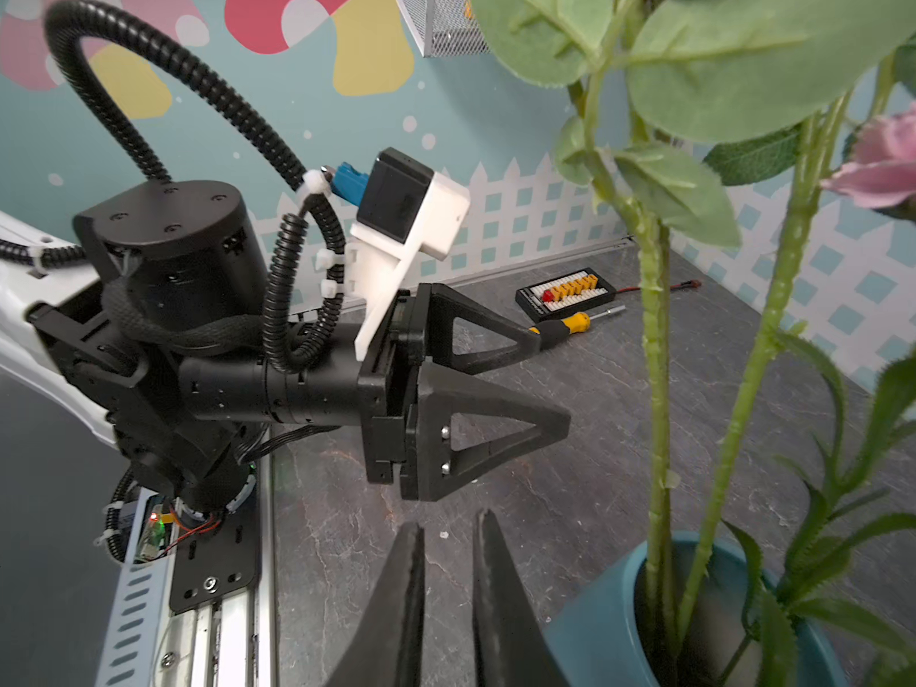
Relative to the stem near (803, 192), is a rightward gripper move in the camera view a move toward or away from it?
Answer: toward
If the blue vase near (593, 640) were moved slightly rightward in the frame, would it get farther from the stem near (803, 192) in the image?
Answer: no
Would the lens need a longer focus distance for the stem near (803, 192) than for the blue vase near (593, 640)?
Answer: no
